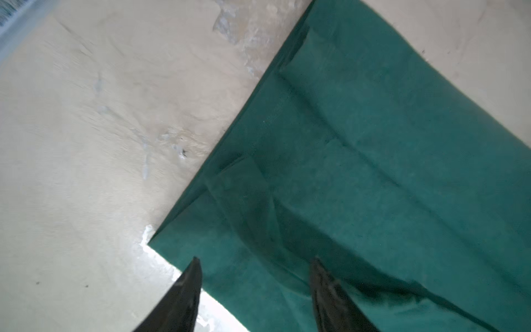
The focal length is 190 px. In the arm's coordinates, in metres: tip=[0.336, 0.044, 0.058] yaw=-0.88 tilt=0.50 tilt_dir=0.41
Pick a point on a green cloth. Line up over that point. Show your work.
Green cloth: pixel (360, 168)
Where the gripper would land: (244, 233)
Error right in the image ≈ 0.093 m
Error up in the image ≈ 0.045 m
Image right, in the arm's axes = (cos(yaw), sin(yaw)) = (cos(-0.88), sin(-0.88)) = (0.637, -0.771)
Image up, in the arm's axes = (-sin(yaw), cos(yaw)) = (0.771, 0.637)
Move = error right × image right + error up × image up = 0.093 × (0.637, -0.771) + 0.045 × (0.771, 0.637) = (0.094, -0.043) m
Goal = tip + move = (0.336, 0.044) + (0.094, -0.043) = (0.430, 0.001) m
Length of the move = √(0.094² + (-0.043)²) = 0.103 m
Already lined up (within 0.02 m)? 0.103 ≥ 0.02, so no
